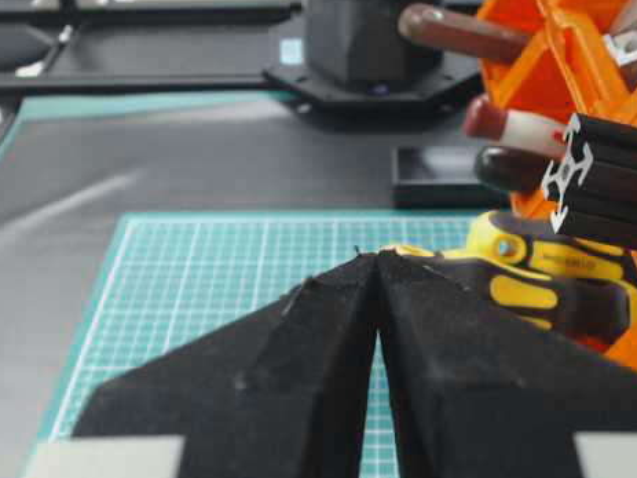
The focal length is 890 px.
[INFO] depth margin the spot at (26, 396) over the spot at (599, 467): 418mm.
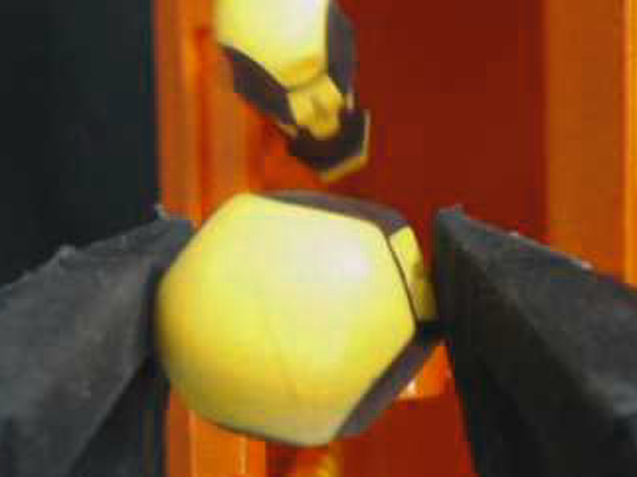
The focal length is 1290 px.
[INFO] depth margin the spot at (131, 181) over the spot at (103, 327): 416mm.
